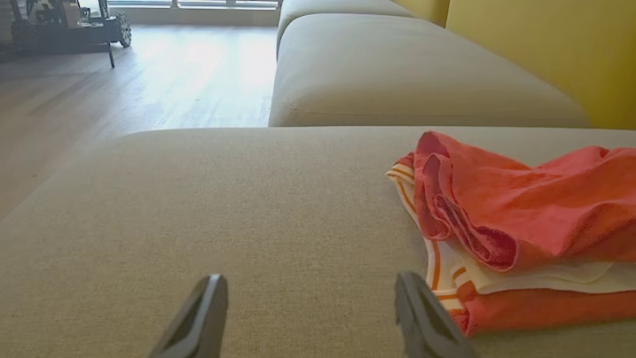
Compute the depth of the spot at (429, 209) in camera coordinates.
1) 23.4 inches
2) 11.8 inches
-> 2
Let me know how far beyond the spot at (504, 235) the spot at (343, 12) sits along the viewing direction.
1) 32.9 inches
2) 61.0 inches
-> 2
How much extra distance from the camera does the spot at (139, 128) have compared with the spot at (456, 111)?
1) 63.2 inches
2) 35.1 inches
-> 2
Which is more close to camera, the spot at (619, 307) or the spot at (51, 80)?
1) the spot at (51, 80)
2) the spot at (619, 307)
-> 2
